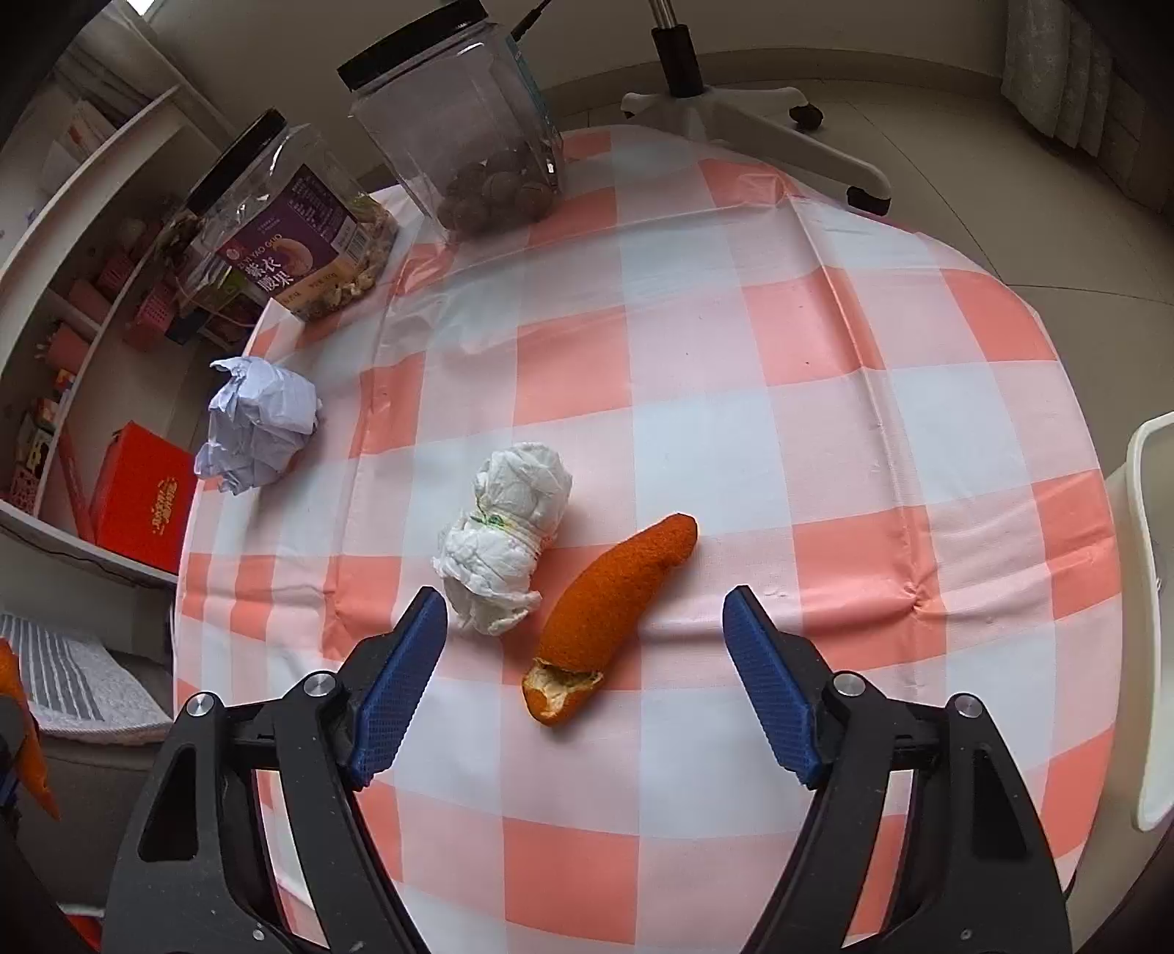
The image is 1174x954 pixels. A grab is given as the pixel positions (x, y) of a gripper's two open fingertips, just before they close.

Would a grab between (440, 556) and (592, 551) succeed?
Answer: Yes

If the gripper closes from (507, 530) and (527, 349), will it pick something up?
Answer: No

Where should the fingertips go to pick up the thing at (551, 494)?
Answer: [[488, 663], [546, 439]]

